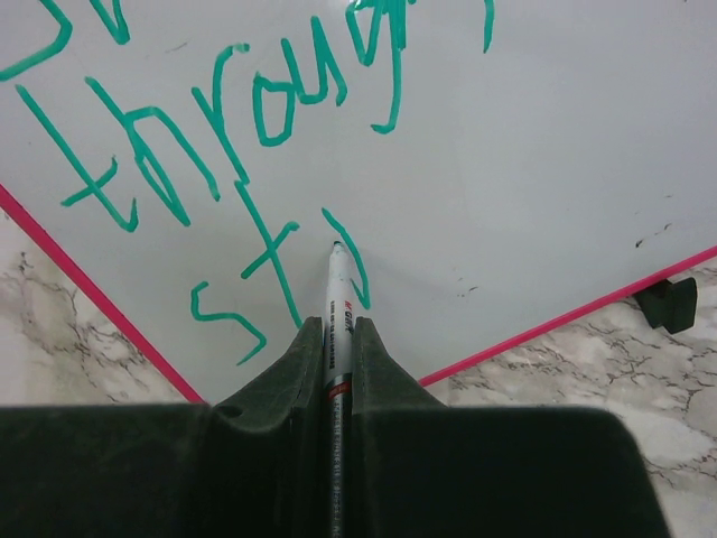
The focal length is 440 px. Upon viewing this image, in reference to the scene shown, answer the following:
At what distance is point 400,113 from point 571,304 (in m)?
0.137

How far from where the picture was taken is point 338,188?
18.0 cm

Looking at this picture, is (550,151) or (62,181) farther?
(550,151)

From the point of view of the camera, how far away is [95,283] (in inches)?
7.20

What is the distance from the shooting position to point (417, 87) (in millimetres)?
165

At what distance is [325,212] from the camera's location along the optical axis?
18.4 centimetres

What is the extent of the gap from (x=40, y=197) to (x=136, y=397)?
16.7 centimetres

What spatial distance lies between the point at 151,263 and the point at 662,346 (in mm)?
269

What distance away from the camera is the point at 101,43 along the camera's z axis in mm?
144

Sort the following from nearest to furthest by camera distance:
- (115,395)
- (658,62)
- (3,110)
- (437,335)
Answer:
(3,110) < (658,62) < (437,335) < (115,395)

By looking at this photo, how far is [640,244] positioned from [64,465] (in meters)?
0.246

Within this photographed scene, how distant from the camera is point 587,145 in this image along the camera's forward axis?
0.188 meters

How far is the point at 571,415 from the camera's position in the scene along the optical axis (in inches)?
1.49

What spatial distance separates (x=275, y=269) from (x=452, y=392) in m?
0.133

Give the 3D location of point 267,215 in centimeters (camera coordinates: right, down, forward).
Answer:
(-3.9, -2.3, 18.1)

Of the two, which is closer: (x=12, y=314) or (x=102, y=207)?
(x=102, y=207)

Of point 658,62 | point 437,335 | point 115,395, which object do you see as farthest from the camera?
point 115,395

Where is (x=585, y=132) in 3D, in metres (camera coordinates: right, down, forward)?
(0.095, -0.059, 0.185)

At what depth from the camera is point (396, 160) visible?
17.8 centimetres

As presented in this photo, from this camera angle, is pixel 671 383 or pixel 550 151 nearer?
pixel 550 151

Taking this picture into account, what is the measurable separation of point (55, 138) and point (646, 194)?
0.817ft

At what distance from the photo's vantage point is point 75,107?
152 mm

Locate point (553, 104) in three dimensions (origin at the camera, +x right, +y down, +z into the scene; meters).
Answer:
(0.078, -0.068, 0.177)
